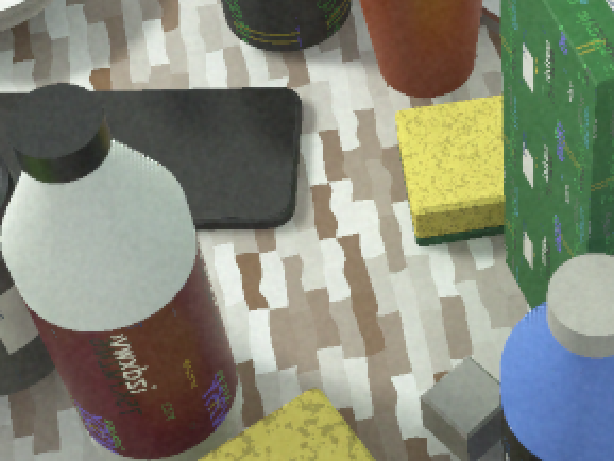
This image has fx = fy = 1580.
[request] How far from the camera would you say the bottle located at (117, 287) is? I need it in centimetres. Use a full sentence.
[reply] The camera is separated from the bottle located at (117, 287) by 52.8 cm.
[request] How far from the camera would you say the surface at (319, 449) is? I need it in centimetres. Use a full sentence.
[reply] The camera is separated from the surface at (319, 449) by 59.7 cm.
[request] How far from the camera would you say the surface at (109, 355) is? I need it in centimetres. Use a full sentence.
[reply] The camera is separated from the surface at (109, 355) by 55.7 cm.
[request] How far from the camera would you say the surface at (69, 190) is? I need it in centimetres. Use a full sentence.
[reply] The camera is separated from the surface at (69, 190) by 50.9 cm.
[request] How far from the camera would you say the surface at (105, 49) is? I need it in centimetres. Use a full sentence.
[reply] The camera is separated from the surface at (105, 49) by 76.6 cm.
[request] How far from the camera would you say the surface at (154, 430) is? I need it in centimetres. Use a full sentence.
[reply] The camera is separated from the surface at (154, 430) by 60.3 cm.
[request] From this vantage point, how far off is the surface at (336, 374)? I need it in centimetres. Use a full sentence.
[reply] The picture puts the surface at (336, 374) at a depth of 65.0 cm.
